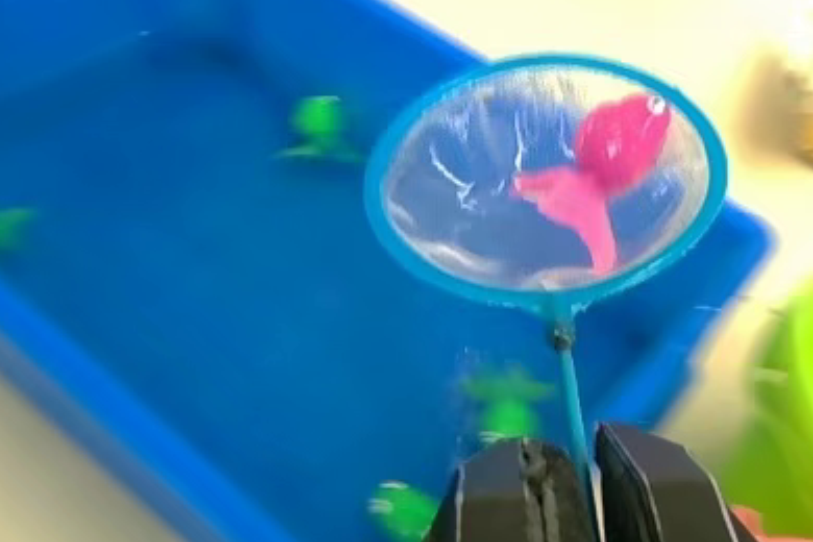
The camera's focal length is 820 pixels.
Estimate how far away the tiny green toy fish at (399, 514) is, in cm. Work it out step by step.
True span ≈ 1.8 cm
Edges: (388, 538), (413, 487)
Apparent span = √((413 − 388)² + (538 − 487)²) = 57 px
Distance = focal length × true span / apparent span = 820 × 1.8 / 57 = 25.9 cm
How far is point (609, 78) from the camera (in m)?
0.186
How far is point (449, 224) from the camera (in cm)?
17.4
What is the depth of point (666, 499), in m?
0.072
